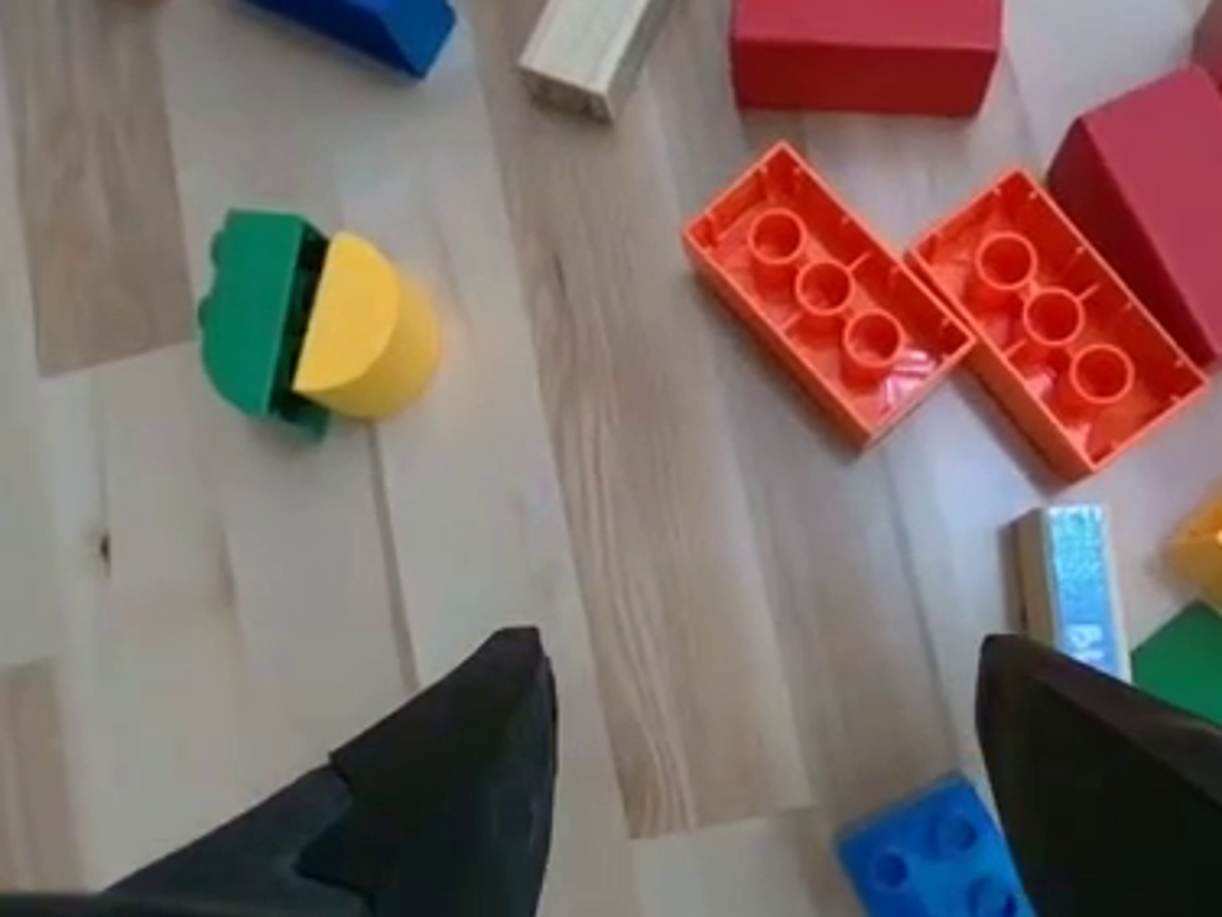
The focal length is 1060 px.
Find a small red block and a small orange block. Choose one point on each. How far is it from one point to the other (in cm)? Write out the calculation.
Small red block: at (866, 1), depth ≈ 23.8 cm
Small orange block: at (836, 307), depth ≈ 24.5 cm
Difference in the image plane ≈ 6.8 cm
Depth difference = 24.5 − 23.8 = 0.7 cm
Distance = √(difference in the image plane² + depth difference²) = √(6.8² + 0.7²) = 6.8 cm
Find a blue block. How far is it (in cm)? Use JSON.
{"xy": [924, 856], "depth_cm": 22.1}
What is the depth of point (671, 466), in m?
0.259
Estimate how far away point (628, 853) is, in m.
0.248
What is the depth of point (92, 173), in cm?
28.9
